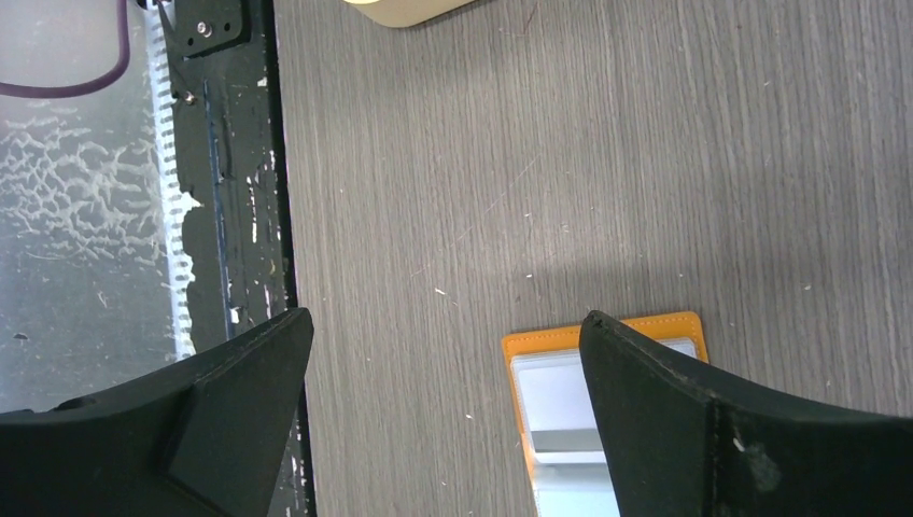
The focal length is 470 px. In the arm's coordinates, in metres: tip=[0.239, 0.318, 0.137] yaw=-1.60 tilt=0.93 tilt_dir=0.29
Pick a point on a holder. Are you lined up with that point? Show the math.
Holder: pixel (539, 343)
Going straight down, the gripper lands at: (529, 294)
Gap right in the image ≈ 0.007 m
Gap up in the image ≈ -0.026 m
Image right, in the arm's axes = (cos(yaw), sin(yaw)) = (cos(-1.60), sin(-1.60)) = (-0.029, -1.000)
Image up, in the arm's axes = (-sin(yaw), cos(yaw)) = (1.000, -0.029)
Move = gap right * image right + gap up * image up = 0.007 * (-0.029, -1.000) + (-0.026) * (1.000, -0.029) = (-0.026, -0.006) m
Goal = tip + move = (0.239, 0.318) + (-0.026, -0.006) = (0.213, 0.312) m
Distance to move = sqrt((-0.026)^2 + (-0.006)^2) = 0.027 m
Lined up (within 0.02 m)? 0.027 >= 0.02, so no
